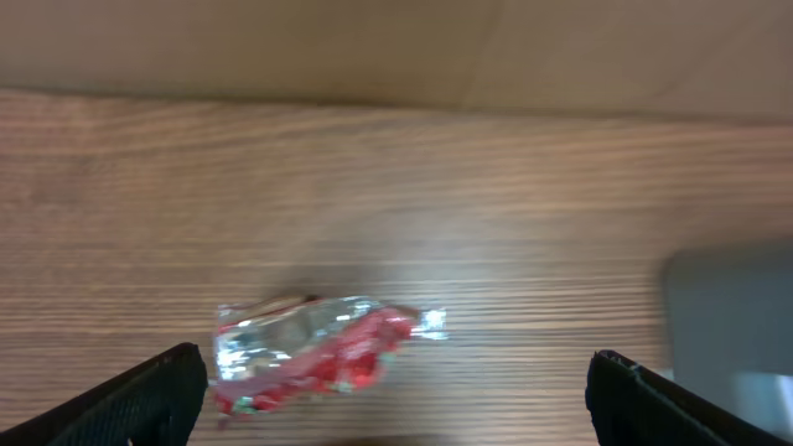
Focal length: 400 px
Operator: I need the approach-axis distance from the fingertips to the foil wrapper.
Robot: Approx. 12.3 cm.
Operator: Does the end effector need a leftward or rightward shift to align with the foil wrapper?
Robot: Left.
